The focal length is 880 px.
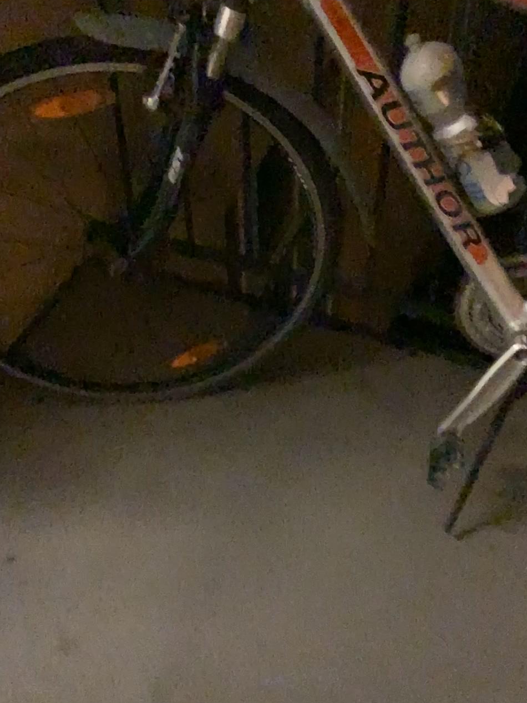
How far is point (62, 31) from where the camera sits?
159 cm

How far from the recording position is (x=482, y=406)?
135 centimetres

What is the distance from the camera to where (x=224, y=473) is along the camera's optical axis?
150 cm

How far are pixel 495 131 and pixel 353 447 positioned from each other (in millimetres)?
585

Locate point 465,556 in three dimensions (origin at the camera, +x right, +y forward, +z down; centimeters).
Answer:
(32, 137, 32)

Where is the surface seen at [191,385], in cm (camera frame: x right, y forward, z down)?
(-13, 163, 6)

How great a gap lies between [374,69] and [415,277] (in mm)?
625

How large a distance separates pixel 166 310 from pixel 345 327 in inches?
14.2

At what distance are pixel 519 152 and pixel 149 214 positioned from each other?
0.58 meters

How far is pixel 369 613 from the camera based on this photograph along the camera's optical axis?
1.30 metres

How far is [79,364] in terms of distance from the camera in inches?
65.5

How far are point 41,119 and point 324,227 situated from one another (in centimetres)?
63

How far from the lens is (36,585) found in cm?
135

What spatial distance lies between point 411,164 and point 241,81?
0.26 m

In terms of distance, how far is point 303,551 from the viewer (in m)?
1.38

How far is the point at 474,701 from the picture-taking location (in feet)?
3.95

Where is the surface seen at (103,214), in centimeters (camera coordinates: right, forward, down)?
(-34, 189, -29)

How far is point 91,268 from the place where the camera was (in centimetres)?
187
